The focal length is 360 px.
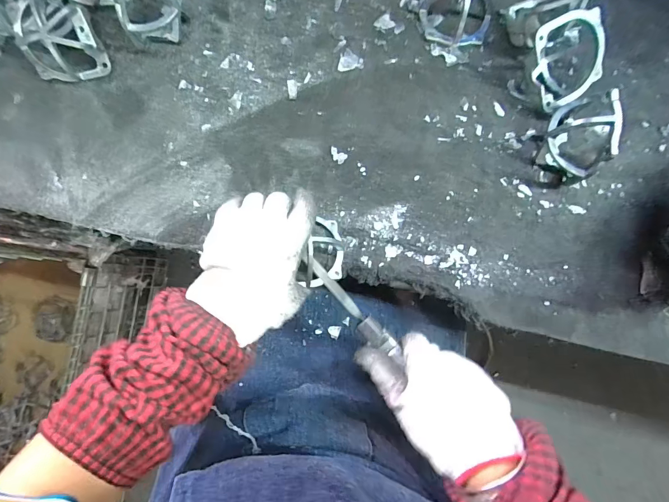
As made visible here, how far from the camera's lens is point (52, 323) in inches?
34.92

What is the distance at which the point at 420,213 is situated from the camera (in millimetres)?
413

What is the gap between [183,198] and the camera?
1.337 ft

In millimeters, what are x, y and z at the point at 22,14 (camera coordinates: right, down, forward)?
(-319, -241, 368)

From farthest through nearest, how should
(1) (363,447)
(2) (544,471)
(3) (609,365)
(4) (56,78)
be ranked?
(3) (609,365) > (4) (56,78) > (1) (363,447) > (2) (544,471)

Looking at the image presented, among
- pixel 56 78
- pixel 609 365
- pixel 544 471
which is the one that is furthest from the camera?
pixel 609 365

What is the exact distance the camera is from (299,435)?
34.3cm

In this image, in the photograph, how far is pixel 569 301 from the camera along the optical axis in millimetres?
408

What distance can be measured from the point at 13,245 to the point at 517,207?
86.4 cm

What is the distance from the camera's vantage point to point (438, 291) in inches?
15.70

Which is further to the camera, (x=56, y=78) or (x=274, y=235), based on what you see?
(x=56, y=78)

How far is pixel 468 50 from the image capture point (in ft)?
1.409

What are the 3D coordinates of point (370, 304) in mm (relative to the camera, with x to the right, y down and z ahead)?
(47, 71, 480)

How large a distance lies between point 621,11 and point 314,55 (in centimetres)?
36.8

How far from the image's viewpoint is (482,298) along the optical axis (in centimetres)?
40.5

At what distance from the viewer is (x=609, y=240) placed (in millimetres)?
410

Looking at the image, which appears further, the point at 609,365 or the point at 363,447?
the point at 609,365

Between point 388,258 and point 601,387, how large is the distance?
1208mm

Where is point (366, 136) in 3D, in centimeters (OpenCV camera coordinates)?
(3.6, -12.9, 41.5)

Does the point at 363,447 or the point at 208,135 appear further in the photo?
the point at 208,135

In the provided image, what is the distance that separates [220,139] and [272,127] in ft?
0.198

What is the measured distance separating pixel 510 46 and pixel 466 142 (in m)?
0.124

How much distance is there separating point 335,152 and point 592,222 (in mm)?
295
